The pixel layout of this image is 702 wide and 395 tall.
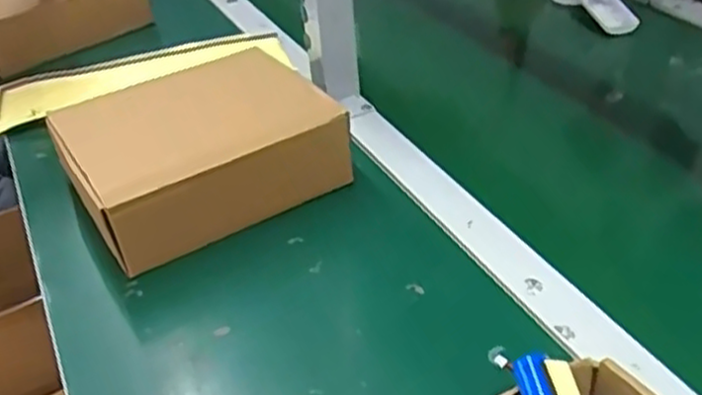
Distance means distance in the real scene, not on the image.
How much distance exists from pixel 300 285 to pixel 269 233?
6.4 centimetres

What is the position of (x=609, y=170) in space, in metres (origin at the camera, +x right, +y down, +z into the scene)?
(0.397, -0.042, 1.148)

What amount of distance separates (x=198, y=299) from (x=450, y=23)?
2.706ft

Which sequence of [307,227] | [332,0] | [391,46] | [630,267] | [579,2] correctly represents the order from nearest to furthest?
[307,227] < [332,0] < [579,2] < [630,267] < [391,46]

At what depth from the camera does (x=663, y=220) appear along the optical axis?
1.093 metres

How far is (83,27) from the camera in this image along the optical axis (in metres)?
0.951

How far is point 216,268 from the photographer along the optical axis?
22.76 inches

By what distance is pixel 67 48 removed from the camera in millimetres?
980

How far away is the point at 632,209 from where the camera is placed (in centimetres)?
112.0

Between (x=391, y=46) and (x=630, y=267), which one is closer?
(x=630, y=267)

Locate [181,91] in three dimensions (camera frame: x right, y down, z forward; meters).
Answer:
(-0.157, -0.098, 0.692)

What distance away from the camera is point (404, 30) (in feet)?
3.935

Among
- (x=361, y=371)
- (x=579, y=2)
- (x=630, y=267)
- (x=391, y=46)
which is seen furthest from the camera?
(x=391, y=46)

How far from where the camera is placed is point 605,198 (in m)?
1.149

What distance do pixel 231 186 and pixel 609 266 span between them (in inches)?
29.37

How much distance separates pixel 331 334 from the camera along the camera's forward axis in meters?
0.537

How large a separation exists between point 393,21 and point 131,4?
404mm

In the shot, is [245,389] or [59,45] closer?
[245,389]

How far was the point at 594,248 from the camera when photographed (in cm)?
114.7

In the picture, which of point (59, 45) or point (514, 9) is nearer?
point (59, 45)

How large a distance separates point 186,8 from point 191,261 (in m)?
0.583

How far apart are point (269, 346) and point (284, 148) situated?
0.499 feet

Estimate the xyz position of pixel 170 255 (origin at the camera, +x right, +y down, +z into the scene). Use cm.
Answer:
(-14.1, 4.5, 58.4)
